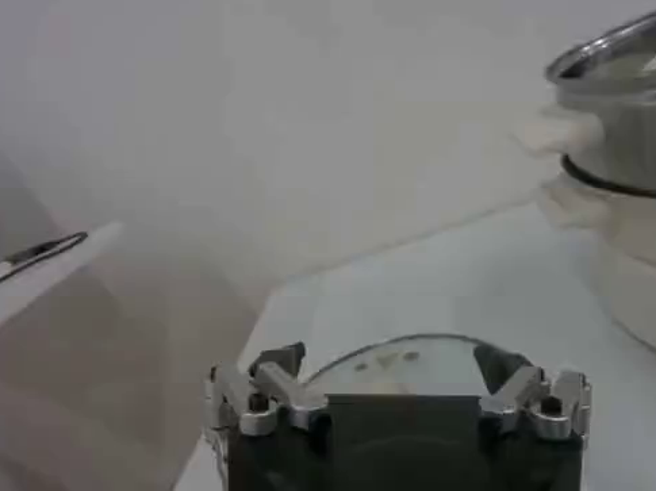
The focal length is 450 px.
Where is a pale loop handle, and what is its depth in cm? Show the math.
Pixel: (572, 208)
Edge pixels: (558, 226), (581, 188)
Size in pixels = sqrt((581 - 558)^2 + (226 - 188)^2) = 44 px
Real size: about 3.4 cm
Depth = focal length * real size / size in pixels = 450 * 3.4 / 44 = 34.8 cm
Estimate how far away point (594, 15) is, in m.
0.57
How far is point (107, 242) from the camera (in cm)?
55.7
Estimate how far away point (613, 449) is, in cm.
29.7
